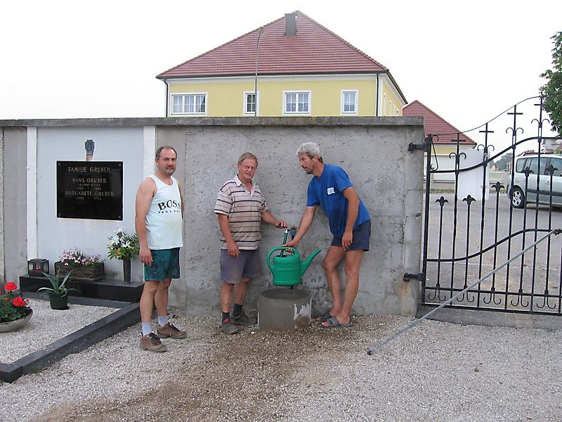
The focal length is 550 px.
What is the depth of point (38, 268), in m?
6.492
